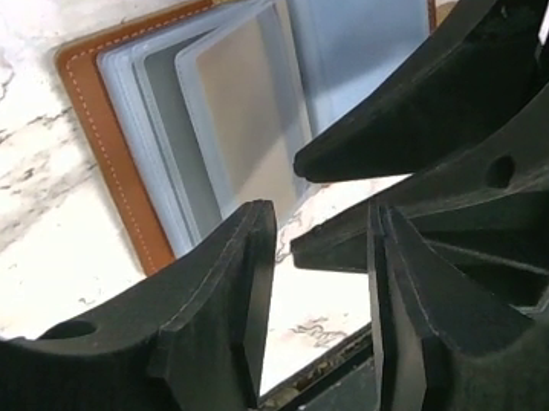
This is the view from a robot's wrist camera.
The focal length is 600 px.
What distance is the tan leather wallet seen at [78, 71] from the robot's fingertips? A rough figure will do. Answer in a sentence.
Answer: The gap is 10 cm.
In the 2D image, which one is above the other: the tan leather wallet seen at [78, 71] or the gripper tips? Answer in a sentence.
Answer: The tan leather wallet seen at [78, 71] appears above the gripper tips in the 2D image.
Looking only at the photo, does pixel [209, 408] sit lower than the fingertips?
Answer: Yes.
